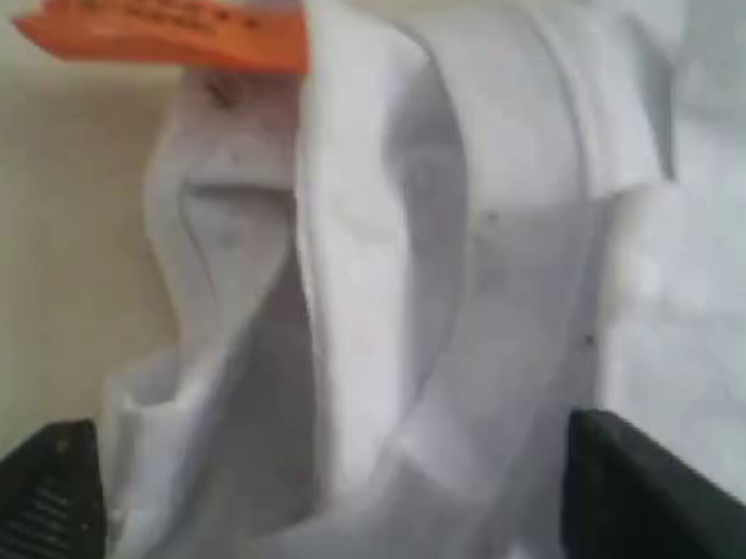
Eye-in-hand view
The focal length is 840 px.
Relative to the end effector, the small orange tag seen at column 263, row 36 falls on the left.
In the gripper's forward direction, the gap from the tips to the small orange tag seen at column 263, row 36 measures 1.5 in.
Aligning the fingers with the small orange tag seen at column 263, row 36, as seen in the wrist camera, takes a vertical move of 2.2 in up.
